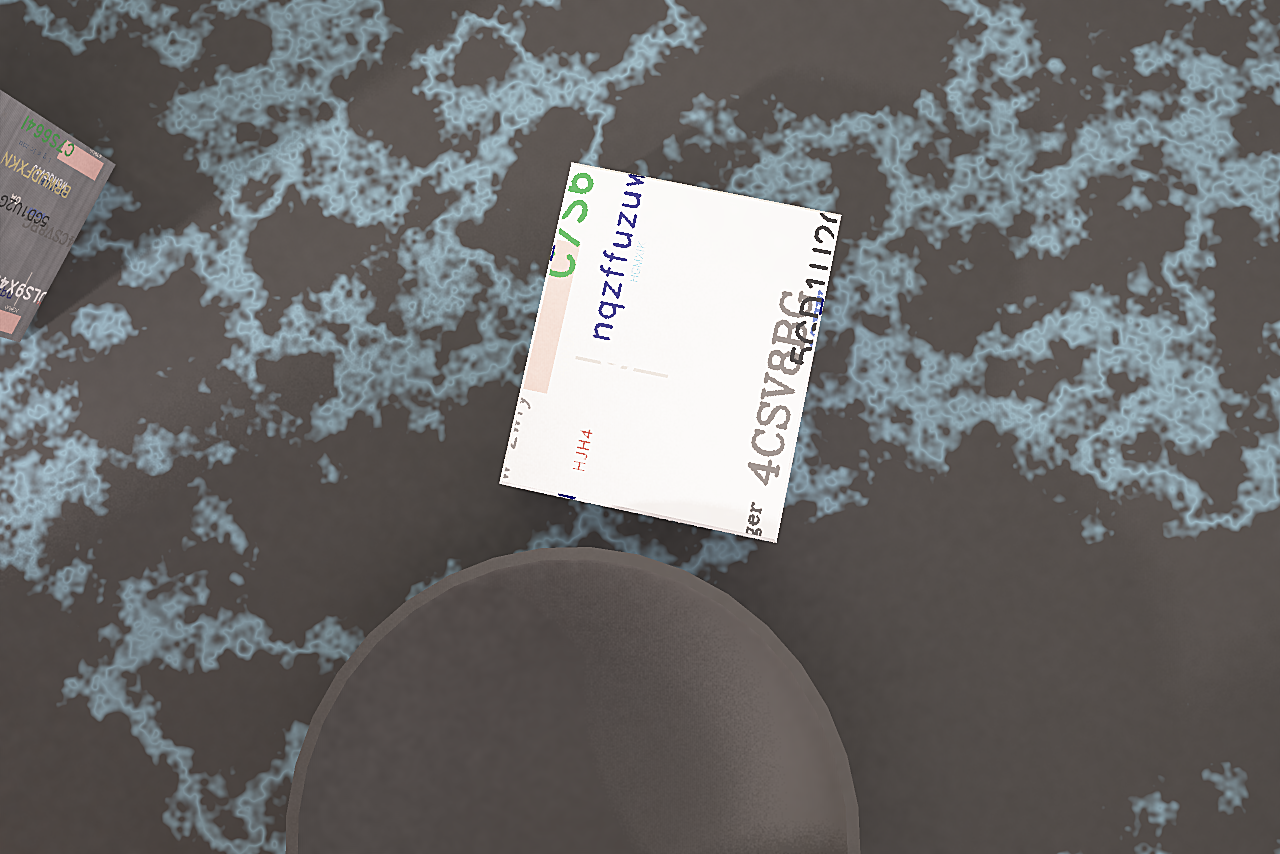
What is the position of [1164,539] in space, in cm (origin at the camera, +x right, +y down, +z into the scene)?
(14.6, 3.1, 27.2)

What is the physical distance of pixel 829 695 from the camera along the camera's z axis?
0.271 meters

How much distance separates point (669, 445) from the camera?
251 mm

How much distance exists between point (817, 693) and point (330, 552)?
0.142 meters

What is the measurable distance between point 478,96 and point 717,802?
0.702 ft

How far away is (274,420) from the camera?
283 mm

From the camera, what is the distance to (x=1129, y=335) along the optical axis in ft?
0.912

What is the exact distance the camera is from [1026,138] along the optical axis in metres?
0.285

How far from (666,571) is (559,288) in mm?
79

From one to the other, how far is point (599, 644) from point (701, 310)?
0.095 metres

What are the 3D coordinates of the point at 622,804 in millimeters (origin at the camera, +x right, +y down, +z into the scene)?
(-5, 103, 266)

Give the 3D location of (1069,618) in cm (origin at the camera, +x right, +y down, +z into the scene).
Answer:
(11.9, 5.3, 27.1)

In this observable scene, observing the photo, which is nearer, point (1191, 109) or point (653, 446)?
point (653, 446)

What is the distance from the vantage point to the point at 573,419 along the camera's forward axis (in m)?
0.253

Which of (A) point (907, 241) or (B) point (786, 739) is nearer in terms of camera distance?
(B) point (786, 739)

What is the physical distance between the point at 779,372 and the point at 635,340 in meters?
0.038

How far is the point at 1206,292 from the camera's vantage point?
0.279 meters

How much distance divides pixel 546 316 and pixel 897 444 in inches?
4.16

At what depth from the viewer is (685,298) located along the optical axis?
0.255 m

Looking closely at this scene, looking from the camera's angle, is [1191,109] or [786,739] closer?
[786,739]

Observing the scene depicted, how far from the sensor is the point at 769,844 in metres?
0.256
